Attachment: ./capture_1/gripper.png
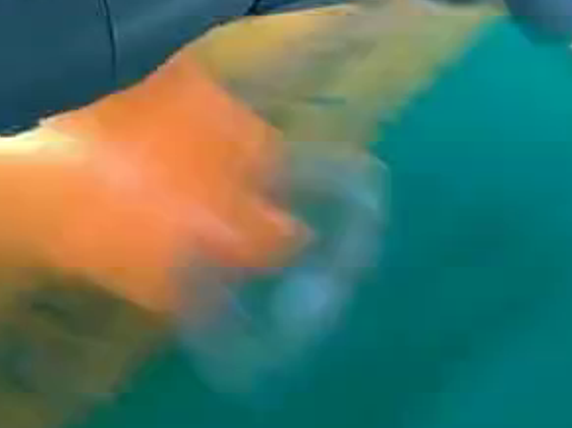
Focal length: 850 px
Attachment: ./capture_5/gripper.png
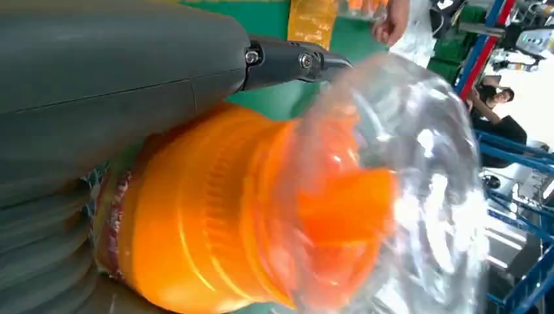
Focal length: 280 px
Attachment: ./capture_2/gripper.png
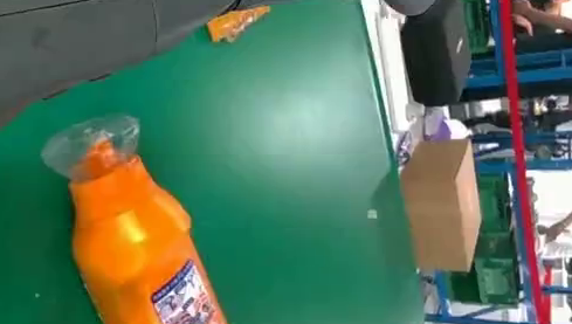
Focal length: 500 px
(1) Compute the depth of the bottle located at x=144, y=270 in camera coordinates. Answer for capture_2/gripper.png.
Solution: ~336 millimeters.
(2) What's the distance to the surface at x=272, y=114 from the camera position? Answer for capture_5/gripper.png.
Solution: ~452 millimeters.
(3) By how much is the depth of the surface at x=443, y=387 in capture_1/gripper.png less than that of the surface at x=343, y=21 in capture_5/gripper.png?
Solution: 277 millimeters.
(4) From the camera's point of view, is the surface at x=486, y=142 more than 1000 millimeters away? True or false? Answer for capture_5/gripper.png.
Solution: True.
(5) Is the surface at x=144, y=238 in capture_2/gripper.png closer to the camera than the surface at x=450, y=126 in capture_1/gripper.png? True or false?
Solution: False.
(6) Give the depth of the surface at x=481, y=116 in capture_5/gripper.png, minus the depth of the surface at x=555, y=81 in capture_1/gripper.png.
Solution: 2067 millimeters.
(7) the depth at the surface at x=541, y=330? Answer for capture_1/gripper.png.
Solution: ~257 millimeters.
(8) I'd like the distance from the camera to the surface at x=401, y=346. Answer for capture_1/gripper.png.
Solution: ~241 millimeters.
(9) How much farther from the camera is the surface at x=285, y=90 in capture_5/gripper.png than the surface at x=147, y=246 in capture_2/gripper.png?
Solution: 121 millimeters.
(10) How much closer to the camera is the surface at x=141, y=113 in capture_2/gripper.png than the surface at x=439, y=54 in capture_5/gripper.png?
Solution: 1614 millimeters.
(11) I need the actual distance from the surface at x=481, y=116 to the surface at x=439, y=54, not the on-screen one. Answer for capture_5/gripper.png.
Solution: ~772 millimeters.
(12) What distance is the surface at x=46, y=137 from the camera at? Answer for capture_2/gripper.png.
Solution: ~338 millimeters.
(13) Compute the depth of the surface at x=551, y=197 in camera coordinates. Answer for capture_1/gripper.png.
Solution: ~283 millimeters.
